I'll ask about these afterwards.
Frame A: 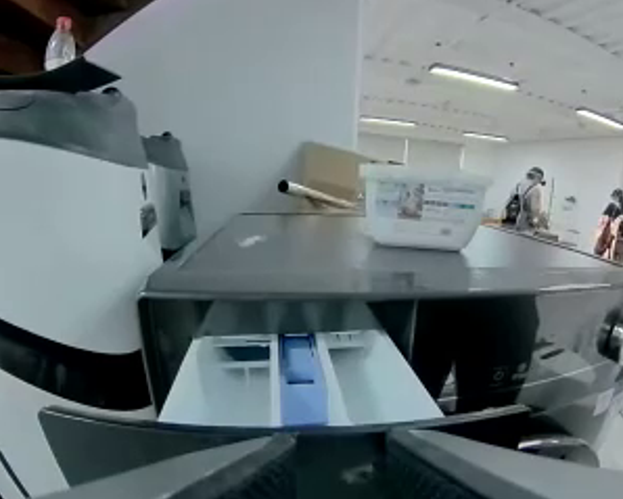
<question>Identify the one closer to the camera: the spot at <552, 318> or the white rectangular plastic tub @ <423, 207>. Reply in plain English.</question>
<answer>Of the spot at <552, 318> and the white rectangular plastic tub @ <423, 207>, the camera is closer to the spot at <552, 318>.</answer>
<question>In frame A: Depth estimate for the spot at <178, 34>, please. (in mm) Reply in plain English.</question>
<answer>The camera's distance to the spot at <178, 34> comes out to 1326 millimetres.</answer>
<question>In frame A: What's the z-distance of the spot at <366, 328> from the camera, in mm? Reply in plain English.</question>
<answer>The spot at <366, 328> has a depth from the camera of 223 millimetres.</answer>
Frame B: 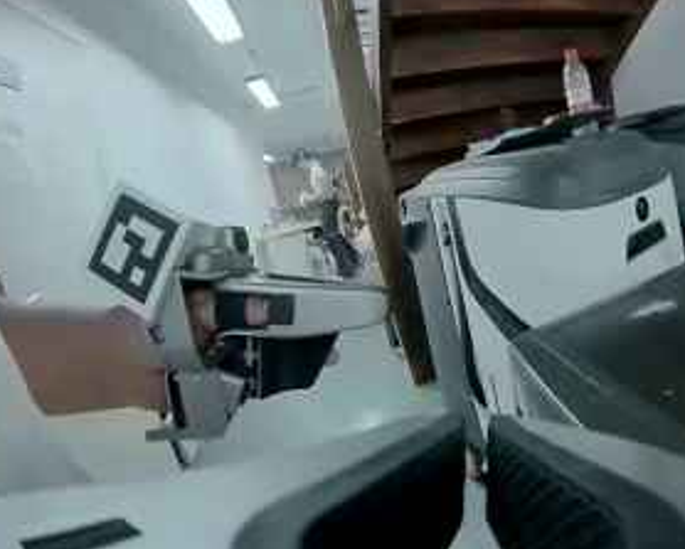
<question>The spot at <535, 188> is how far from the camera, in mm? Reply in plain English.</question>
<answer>From the look of it, the spot at <535, 188> is 579 millimetres from the camera.</answer>
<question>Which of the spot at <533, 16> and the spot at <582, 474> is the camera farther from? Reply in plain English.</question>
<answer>Comparing how far the spot at <533, 16> and the spot at <582, 474> are from the camera, the farther is the spot at <533, 16>.</answer>
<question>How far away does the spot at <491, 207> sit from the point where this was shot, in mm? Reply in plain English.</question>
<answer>The scene depth at the spot at <491, 207> is 657 millimetres.</answer>
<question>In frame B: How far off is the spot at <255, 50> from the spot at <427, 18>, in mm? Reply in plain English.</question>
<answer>distance from the spot at <427, 18> to the spot at <255, 50> is roughly 2886 millimetres</answer>
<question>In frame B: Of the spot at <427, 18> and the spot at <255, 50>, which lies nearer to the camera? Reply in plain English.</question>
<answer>Of the spot at <255, 50> and the spot at <427, 18>, the one nearer the lens is the spot at <427, 18>.</answer>
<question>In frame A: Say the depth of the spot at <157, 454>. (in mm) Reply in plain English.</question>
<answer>The camera's distance to the spot at <157, 454> comes out to 103 millimetres.</answer>
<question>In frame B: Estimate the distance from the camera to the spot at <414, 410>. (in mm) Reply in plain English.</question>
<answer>The depth of the spot at <414, 410> is 1771 millimetres.</answer>
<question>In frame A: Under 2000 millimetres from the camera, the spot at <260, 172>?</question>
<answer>yes</answer>
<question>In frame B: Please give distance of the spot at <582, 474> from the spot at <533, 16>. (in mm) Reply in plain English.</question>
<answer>The distance from the spot at <582, 474> to the spot at <533, 16> is 1681 millimetres.</answer>
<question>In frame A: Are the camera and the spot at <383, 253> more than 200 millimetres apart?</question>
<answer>yes</answer>
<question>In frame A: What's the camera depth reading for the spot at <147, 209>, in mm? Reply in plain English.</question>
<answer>The estimated depth of the spot at <147, 209> from the camera is 570 millimetres.</answer>
